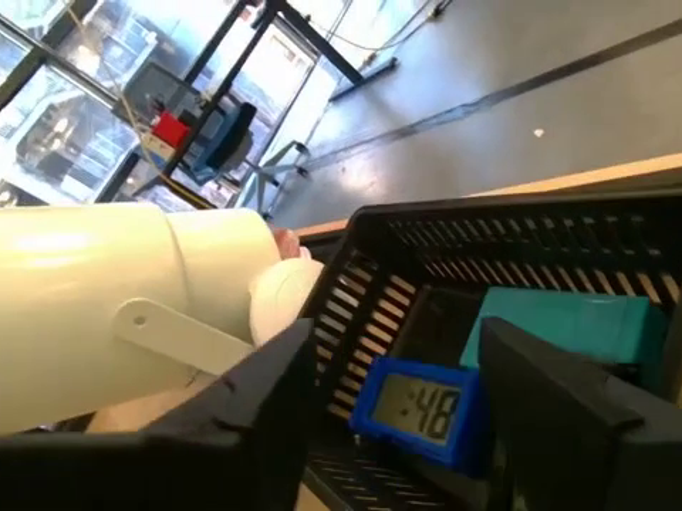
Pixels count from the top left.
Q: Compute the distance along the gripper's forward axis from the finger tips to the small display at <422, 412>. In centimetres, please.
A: 4.2 centimetres
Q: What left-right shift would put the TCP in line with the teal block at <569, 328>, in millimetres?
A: right by 56 millimetres
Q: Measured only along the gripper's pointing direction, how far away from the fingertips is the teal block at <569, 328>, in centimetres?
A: 3.4 centimetres
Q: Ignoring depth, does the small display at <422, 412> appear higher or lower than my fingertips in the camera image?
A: lower
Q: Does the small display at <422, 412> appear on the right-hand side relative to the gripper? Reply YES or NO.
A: YES
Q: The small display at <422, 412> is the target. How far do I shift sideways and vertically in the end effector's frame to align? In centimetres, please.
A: right by 1.1 centimetres, then down by 5.8 centimetres
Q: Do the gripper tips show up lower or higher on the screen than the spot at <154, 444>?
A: higher
